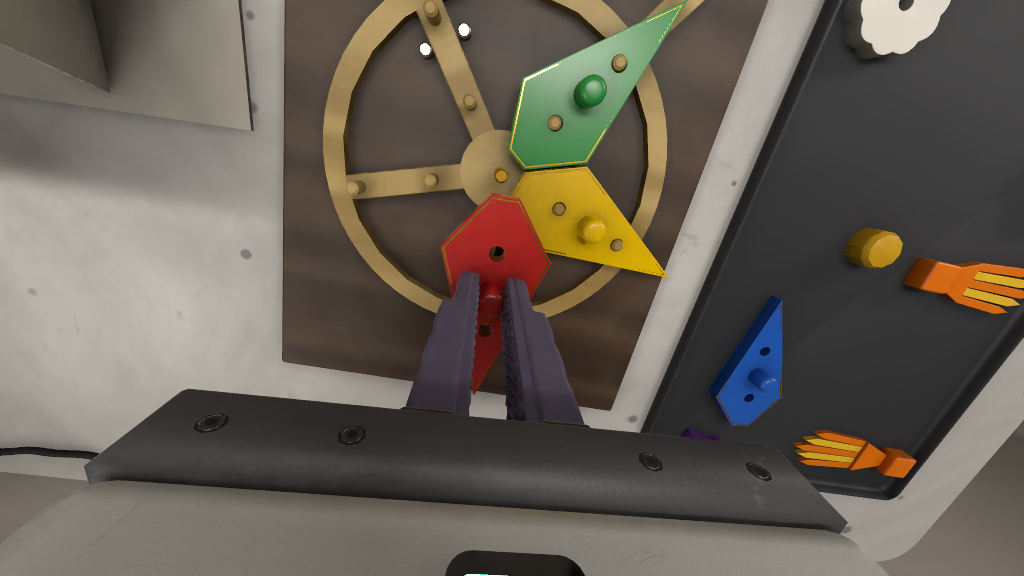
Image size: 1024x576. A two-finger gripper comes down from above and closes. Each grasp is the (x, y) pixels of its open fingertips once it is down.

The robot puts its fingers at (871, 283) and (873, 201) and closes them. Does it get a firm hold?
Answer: Yes

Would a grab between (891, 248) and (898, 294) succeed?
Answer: No

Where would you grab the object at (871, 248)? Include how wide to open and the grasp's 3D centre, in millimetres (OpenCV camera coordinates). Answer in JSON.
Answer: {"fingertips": [[849, 275], [884, 215]], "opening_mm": 50, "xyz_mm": [282, -33, 286]}

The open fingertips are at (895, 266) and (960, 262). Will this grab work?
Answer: Yes

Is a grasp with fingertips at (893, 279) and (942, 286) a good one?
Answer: Yes

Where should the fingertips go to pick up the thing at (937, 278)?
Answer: [[894, 287], [953, 260]]

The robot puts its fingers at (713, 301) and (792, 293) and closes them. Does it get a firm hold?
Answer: No

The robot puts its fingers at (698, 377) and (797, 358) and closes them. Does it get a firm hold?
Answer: Yes

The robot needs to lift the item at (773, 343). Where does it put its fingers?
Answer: [[705, 376], [788, 356]]

